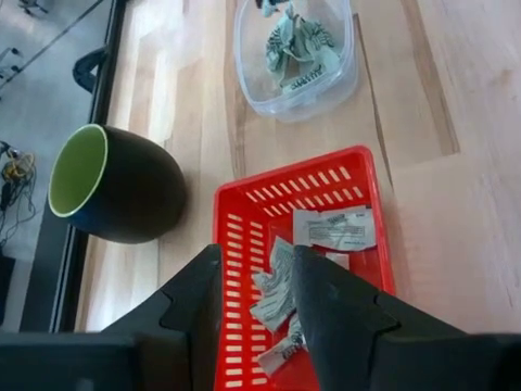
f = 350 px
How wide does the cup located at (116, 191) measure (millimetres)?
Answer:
~124mm
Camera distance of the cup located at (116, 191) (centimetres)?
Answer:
~28.2cm
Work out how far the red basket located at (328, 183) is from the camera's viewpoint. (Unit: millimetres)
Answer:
~234mm
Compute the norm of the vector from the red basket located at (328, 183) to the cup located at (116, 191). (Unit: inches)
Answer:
~6.4in
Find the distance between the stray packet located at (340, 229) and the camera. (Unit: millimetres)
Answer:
~244mm
